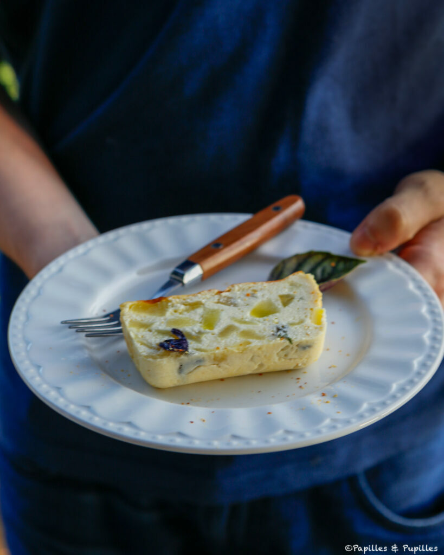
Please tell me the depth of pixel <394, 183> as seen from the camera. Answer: About 55.3 cm
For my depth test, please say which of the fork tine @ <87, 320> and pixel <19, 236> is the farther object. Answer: Pixel <19, 236>
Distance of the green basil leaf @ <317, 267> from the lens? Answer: About 49.0 cm
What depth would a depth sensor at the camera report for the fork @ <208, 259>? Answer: About 49.0 cm
